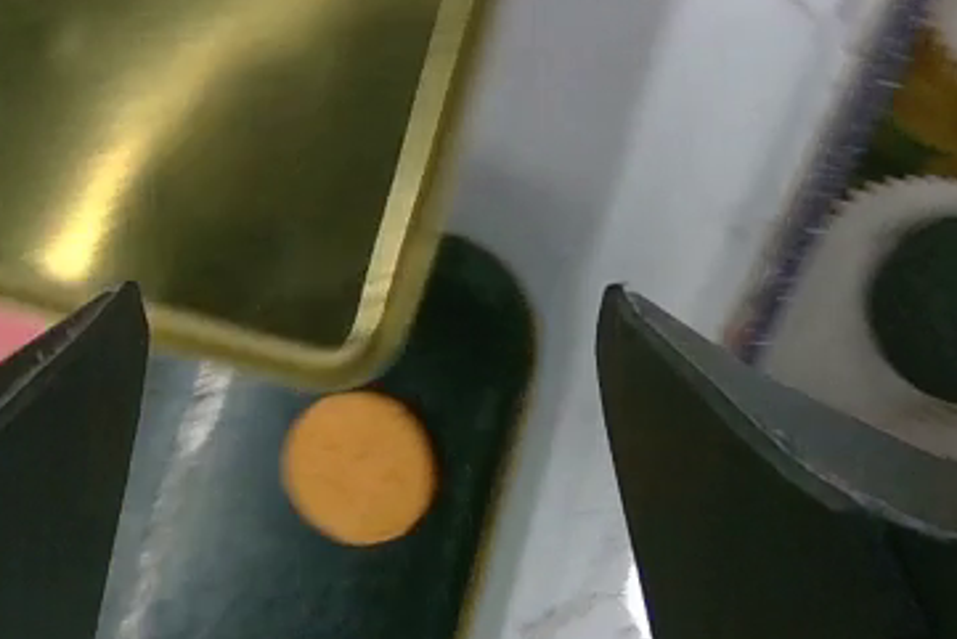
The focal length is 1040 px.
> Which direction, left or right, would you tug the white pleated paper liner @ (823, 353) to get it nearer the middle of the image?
Left
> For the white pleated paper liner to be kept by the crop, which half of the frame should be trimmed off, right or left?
Left
